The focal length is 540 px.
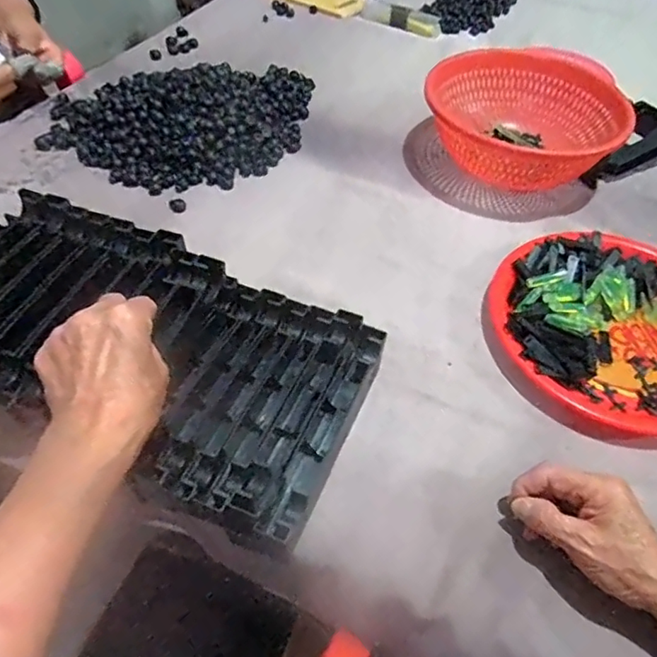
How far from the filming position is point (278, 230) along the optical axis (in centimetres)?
65.3

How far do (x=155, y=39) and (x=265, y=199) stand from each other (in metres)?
0.45

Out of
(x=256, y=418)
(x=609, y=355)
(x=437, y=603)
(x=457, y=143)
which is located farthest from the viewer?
(x=457, y=143)

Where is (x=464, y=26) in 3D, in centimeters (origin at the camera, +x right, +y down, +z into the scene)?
(27.9, -61.1, 108.9)

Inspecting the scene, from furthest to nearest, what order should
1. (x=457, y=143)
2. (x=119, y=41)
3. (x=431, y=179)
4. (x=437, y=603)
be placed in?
(x=119, y=41) → (x=431, y=179) → (x=457, y=143) → (x=437, y=603)

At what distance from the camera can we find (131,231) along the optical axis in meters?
0.51

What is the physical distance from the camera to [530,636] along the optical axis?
1.214ft

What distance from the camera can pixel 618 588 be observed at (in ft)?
1.13

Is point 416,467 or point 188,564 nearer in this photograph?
point 416,467

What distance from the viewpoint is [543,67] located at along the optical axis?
0.73 meters

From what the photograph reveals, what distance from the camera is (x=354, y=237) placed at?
638 millimetres

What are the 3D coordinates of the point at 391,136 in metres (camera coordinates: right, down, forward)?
(0.091, -0.273, 0.770)

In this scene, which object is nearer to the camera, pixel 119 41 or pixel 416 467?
pixel 416 467

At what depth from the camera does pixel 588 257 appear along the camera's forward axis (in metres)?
0.59

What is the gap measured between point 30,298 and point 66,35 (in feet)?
5.39

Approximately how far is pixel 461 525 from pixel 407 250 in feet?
1.04

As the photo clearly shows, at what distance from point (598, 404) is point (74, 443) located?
0.43 m

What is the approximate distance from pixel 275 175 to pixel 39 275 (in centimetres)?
32.8

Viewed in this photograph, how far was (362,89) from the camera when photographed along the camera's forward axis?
83.9cm

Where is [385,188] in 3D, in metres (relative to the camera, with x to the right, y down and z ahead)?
(0.074, -0.180, 0.696)

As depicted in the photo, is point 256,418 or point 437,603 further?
point 256,418

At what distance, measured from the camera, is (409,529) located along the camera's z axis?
422 millimetres

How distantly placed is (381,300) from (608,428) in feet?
0.83
